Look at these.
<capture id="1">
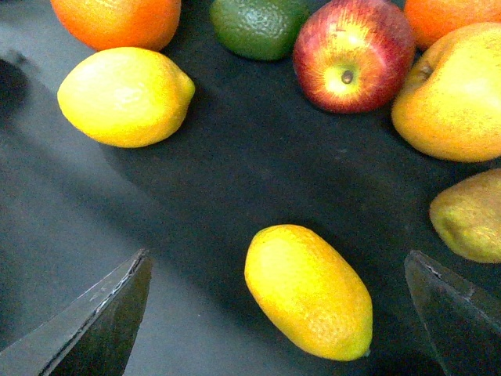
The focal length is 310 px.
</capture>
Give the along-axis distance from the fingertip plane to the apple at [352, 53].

around 13.5 cm

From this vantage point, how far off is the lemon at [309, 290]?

around 15.5 cm

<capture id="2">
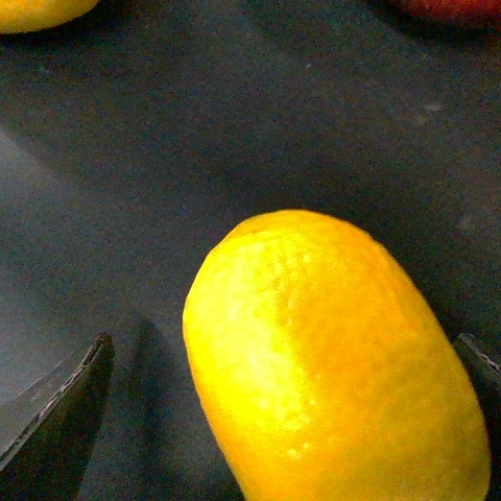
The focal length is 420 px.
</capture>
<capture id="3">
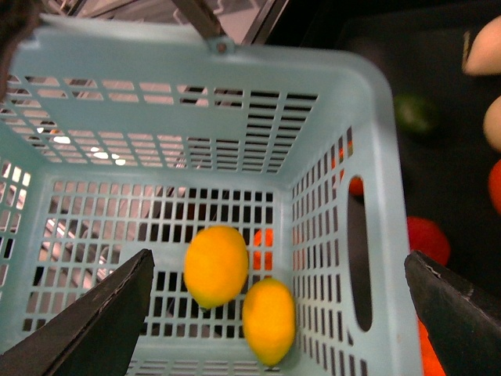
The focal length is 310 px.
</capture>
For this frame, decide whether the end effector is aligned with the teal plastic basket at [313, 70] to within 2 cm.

no

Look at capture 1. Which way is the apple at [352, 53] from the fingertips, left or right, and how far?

right: 5.5 cm

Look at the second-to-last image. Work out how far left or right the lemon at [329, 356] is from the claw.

right: 0.7 cm

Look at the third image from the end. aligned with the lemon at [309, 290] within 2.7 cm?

no

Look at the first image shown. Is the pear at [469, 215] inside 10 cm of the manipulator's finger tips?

no

